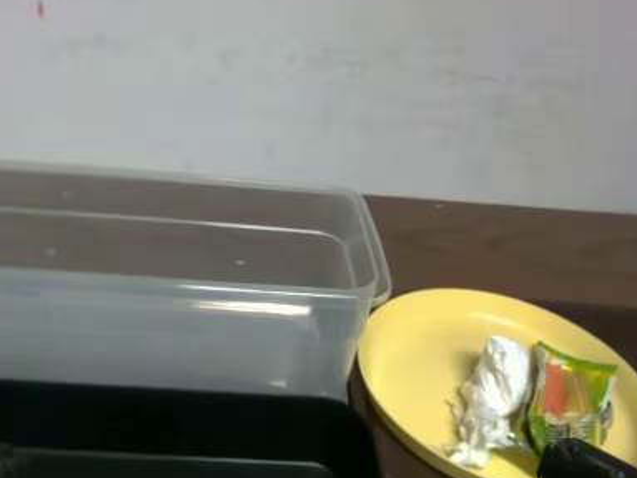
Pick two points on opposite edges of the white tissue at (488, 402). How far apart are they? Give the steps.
Actual size ≈ 3.3 cm
Edges: (460, 394), (516, 410)
Size in the image = √((516 − 460)² + (410 − 394)²) = 58 px
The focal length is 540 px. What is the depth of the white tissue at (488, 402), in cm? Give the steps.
Distance = focal length × actual size ÷ size in the image = 540 × 3.3 ÷ 58 = 30.7 cm
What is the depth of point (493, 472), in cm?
29.6
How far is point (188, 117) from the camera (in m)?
0.562
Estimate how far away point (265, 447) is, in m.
0.291
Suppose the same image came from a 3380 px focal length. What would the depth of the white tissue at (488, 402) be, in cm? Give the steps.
Distance = focal length × actual size ÷ size in the image = 3380 × 3.3 ÷ 58 = 192.3 cm
